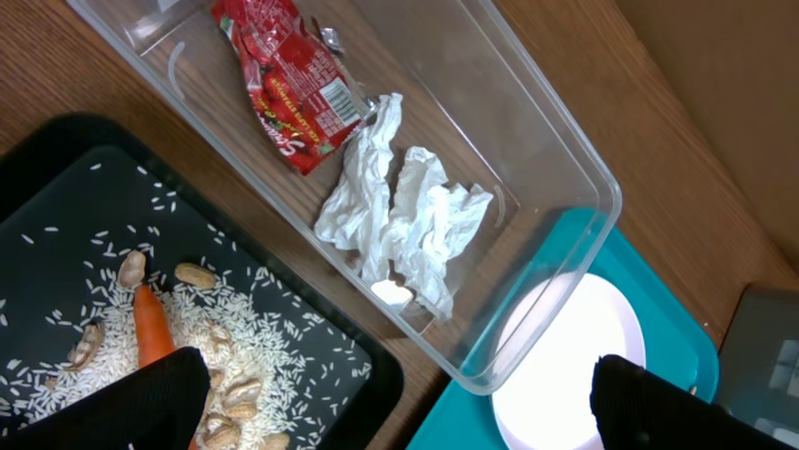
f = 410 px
The approach-axis offset between the TCP and the red snack wrapper is 8.4 in.
The depth of the tissue near <353, 218> is 11.7 in.
From the fingertips, the distance to the black tray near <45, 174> comes to 10.5 in.
The side offset from the fingertips to the tissue near <353, 218> works out to 1.3 in left.
The left-right offset of the red snack wrapper with respect to the end effector is 2.5 in left.
In the wrist camera image, the vertical offset of the red snack wrapper from the gripper's pointing line is 0.8 in up.
